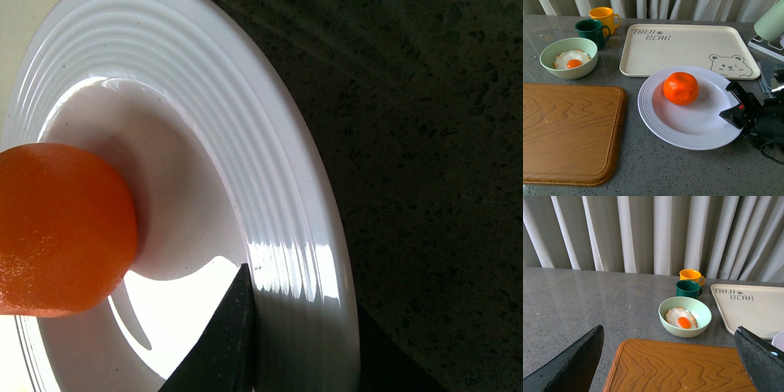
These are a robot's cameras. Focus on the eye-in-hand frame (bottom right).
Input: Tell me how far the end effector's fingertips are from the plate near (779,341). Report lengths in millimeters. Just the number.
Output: 414
